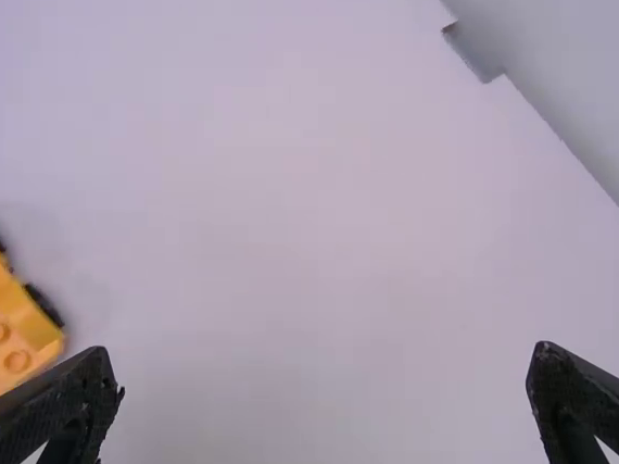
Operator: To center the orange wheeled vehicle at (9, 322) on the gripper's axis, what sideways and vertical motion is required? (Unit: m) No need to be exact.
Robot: Left: 0.14 m, down: 0.05 m.
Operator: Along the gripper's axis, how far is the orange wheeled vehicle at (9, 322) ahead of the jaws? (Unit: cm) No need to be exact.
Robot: ~7 cm.
